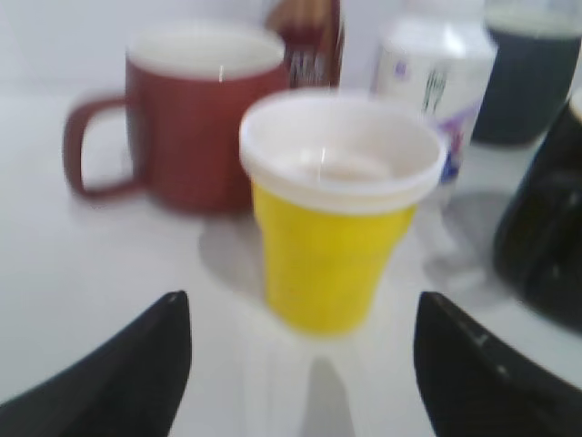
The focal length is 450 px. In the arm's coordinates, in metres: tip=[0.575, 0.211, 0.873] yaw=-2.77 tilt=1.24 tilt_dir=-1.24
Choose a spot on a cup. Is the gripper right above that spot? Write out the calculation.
Cup: at (332, 247)
Where the gripper would land: (277, 416)
Gap right in the image ≈ 0.011 m
Gap up in the image ≈ 0.031 m
Image right, in the arm's axes = (cos(yaw), sin(yaw)) = (cos(-2.77), sin(-2.77)) = (-0.932, -0.363)
Image up, in the arm's axes = (-sin(yaw), cos(yaw)) = (0.363, -0.932)
Move = gap right × image right + gap up × image up = 0.011 × (-0.932, -0.363) + 0.031 × (0.363, -0.932) = (0.001, -0.033) m
New position = tip + move = (0.575, 0.211) + (0.001, -0.033) = (0.576, 0.178) m
Distance to move = √(0.001² + (-0.033)²) = 0.033 m
Lined up (within 0.02 m)? 0.033 ≥ 0.02, so no
